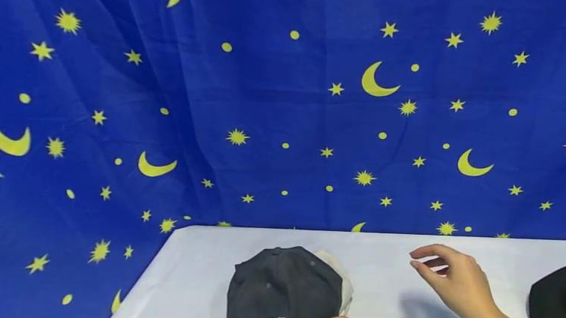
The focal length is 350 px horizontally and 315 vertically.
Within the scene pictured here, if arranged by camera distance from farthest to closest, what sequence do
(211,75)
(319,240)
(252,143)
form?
(319,240) → (252,143) → (211,75)

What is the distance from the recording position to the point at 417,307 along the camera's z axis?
0.606 m

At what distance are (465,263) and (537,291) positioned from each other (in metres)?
0.221

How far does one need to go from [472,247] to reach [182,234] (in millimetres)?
637

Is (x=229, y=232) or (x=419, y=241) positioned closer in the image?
(x=419, y=241)

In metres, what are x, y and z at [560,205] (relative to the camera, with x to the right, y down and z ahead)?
(0.571, 0.106, 0.637)

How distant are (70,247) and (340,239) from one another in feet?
1.555

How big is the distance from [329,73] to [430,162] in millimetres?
286

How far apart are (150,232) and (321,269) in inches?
15.42

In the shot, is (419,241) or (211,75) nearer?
(211,75)

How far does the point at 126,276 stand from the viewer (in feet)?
2.305

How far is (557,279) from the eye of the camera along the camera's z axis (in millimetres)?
521

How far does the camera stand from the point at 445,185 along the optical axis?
688 mm

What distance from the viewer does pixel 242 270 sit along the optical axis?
24.43 inches

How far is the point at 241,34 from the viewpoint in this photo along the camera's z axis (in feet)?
1.908

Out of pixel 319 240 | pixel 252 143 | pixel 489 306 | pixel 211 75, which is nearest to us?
pixel 489 306

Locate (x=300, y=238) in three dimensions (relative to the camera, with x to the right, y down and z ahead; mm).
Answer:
(40, 197, 790)

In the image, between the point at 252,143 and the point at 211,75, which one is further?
the point at 252,143

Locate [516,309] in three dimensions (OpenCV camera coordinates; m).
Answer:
(0.406, 0.295, 0.551)

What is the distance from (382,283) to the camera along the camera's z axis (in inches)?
26.25

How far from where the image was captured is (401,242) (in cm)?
76.4

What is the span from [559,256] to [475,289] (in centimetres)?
36.4

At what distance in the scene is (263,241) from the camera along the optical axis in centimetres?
80.0
